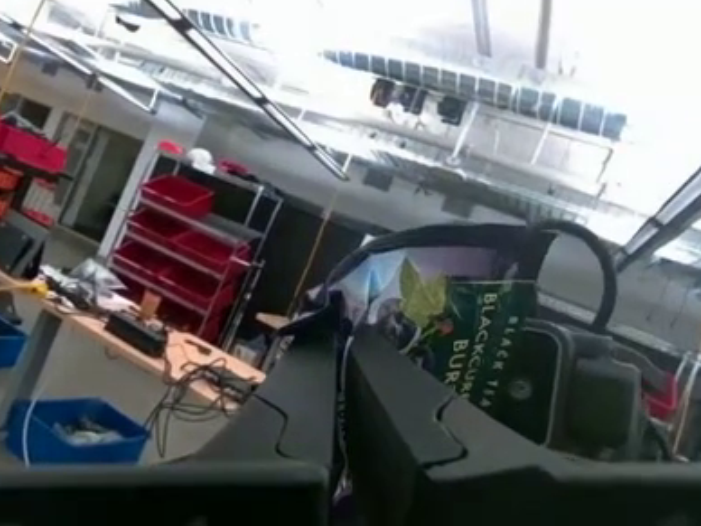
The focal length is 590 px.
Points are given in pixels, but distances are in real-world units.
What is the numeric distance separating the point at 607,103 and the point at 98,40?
4634 millimetres

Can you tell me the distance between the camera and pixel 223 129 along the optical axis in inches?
232.26

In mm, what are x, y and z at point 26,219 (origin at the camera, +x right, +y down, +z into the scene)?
(-1642, -219, 2784)

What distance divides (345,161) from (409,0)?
187.9 centimetres

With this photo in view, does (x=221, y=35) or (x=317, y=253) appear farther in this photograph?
(x=317, y=253)

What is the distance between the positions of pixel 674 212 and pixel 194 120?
14.200ft

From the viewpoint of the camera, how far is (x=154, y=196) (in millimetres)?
5793

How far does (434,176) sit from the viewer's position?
544.4 centimetres

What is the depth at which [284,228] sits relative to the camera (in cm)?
569.9

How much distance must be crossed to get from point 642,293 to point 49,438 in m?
4.38

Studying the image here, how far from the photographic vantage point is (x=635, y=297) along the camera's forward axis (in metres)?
4.90

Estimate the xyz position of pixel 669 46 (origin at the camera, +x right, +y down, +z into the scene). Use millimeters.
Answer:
(1813, -1247, 3535)

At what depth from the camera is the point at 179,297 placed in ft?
18.65

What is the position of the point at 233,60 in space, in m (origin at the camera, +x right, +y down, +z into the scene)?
(-1.056, -1.822, 5.145)

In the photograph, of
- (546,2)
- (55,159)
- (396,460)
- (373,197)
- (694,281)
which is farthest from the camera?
(373,197)

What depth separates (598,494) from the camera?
0.04 m

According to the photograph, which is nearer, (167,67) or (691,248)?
(691,248)

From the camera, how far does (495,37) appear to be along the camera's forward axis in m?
4.13

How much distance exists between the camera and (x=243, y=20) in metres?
4.81

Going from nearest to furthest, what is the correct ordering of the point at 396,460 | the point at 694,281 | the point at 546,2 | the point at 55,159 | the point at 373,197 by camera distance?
the point at 396,460 < the point at 55,159 < the point at 546,2 < the point at 694,281 < the point at 373,197

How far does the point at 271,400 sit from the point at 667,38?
406.0 cm

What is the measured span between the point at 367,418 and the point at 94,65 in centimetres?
652.5
